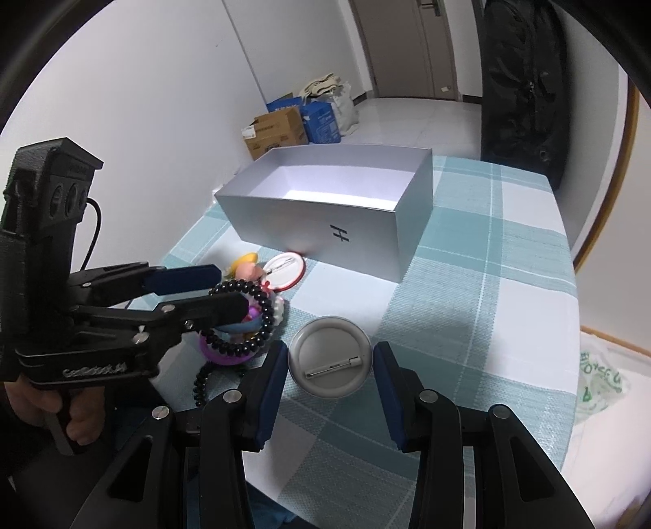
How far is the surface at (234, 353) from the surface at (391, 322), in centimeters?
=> roughly 10.4 cm
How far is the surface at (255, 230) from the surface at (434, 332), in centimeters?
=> roughly 17.8 cm
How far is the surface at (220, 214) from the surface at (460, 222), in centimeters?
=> roughly 29.2 cm
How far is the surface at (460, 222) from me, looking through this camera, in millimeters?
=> 198 mm from the camera.
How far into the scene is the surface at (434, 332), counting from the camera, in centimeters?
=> About 14.6 cm from the camera.
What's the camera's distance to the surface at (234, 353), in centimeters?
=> About 15.1 cm from the camera.
